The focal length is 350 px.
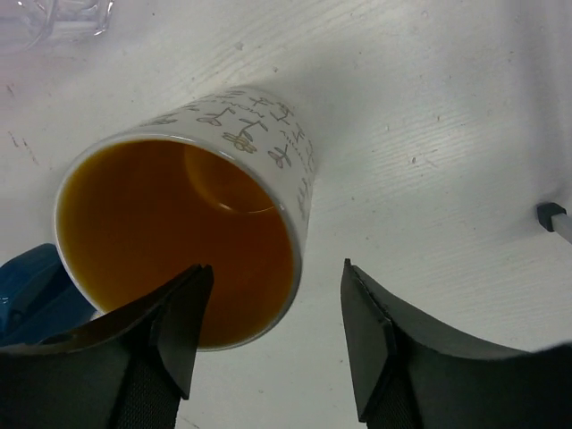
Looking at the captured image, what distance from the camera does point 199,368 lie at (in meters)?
0.332

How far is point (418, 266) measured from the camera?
0.804ft

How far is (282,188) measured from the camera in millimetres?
115

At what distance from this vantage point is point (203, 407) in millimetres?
361

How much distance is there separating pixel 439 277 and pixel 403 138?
105 millimetres

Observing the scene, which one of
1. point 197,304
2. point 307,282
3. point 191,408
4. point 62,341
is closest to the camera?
point 62,341

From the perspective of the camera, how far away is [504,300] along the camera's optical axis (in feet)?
0.812

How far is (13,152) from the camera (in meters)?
0.249

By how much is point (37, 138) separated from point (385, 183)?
241 millimetres

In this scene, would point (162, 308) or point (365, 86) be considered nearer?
point (162, 308)

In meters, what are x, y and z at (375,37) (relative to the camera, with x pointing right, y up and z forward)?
(0.045, 0.095, 0.184)

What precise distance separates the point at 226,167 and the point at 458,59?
0.142m

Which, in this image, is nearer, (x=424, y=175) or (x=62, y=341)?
(x=62, y=341)

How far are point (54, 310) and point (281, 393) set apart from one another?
0.216 metres

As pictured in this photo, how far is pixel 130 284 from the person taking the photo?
143 mm

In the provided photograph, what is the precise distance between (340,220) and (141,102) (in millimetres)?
149

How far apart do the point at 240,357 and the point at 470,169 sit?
0.244 meters

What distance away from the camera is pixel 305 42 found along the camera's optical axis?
19.0cm

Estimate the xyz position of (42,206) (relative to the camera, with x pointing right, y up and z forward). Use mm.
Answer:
(-195, 8, 269)

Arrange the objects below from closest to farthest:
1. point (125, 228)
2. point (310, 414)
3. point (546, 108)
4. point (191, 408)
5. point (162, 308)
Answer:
point (162, 308) < point (125, 228) < point (546, 108) < point (310, 414) < point (191, 408)

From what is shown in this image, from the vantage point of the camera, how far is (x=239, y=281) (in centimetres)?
16.5

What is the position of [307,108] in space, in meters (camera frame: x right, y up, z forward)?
(0.009, 0.064, 0.206)

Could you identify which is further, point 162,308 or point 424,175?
point 424,175
